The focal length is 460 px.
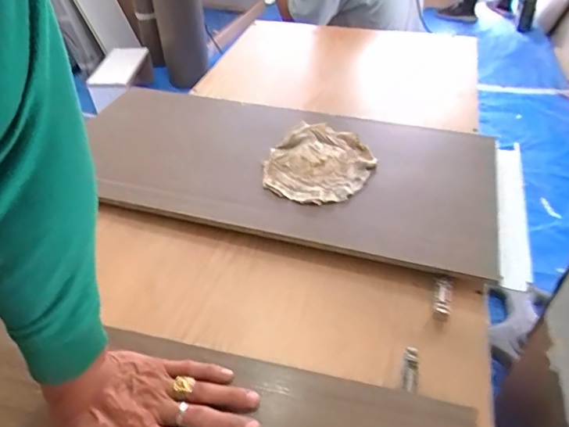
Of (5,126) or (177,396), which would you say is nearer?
(5,126)

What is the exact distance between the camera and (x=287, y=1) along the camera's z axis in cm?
154.2

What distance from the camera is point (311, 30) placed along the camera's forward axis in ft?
4.200

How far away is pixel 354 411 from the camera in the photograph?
0.440 metres

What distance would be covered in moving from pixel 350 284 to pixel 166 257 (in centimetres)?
26.8

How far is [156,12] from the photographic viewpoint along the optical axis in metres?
2.090

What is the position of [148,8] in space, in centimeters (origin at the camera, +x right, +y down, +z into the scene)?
(-64.4, -97.1, 216.2)

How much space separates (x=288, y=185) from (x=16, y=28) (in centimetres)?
47.2

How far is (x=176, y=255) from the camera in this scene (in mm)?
664

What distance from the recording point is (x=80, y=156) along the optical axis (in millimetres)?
314

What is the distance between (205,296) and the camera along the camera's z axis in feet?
2.103

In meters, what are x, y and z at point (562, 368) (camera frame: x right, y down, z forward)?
(0.283, 0.158, 0.463)

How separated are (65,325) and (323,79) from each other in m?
0.976

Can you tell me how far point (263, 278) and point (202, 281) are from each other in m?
0.090

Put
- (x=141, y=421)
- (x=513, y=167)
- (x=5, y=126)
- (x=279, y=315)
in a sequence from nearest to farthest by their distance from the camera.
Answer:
(x=5, y=126)
(x=141, y=421)
(x=279, y=315)
(x=513, y=167)

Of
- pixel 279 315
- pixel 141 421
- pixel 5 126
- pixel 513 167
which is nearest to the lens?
pixel 5 126

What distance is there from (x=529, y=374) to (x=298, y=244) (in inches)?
12.43

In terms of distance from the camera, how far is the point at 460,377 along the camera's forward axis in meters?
0.524

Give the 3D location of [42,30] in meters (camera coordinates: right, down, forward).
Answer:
(-0.142, -0.107, 0.266)

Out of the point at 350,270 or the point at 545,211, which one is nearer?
the point at 350,270

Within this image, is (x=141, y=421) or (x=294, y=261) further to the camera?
(x=294, y=261)

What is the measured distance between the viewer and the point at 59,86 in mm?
284

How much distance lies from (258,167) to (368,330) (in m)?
0.310
